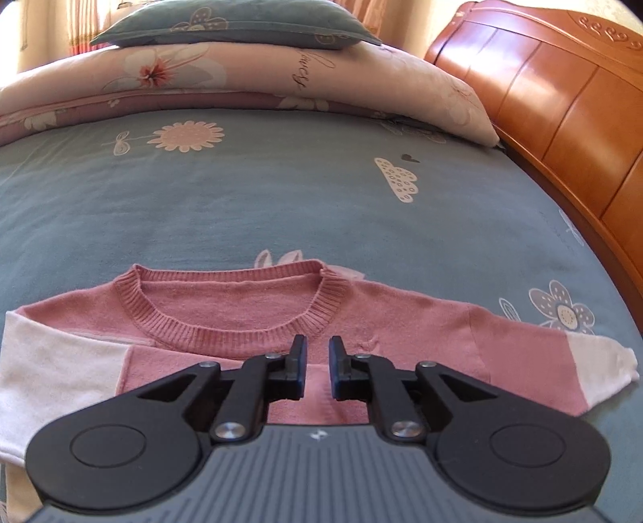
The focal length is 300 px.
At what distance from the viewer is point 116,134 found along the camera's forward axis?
1.539 ft

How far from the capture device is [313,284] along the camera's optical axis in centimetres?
29.2

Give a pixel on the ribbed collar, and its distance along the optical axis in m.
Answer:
(240,322), 0.259 m

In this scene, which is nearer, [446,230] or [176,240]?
[176,240]

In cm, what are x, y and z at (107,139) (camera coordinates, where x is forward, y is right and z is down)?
(45.6, -43.0, -27.0)

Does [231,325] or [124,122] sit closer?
[231,325]

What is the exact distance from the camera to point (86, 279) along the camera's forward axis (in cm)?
25.1

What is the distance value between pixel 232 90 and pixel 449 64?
40.06 inches

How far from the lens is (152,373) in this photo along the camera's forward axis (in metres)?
0.204

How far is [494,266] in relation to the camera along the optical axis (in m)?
0.377

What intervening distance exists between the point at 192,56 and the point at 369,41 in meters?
0.396

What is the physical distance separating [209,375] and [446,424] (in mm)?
71

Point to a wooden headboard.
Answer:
(563, 100)

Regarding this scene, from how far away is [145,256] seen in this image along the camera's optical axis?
28.9cm

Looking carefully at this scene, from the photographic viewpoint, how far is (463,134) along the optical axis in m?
0.698

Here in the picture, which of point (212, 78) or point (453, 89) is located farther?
point (453, 89)

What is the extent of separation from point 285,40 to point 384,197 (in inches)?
18.67

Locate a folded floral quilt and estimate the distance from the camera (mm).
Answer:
[240, 76], 528 mm

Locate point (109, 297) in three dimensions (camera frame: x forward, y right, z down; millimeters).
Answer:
(238, -202, 25)

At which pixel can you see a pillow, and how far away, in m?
(240, 20), 0.492 m

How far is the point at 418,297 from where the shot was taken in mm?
300
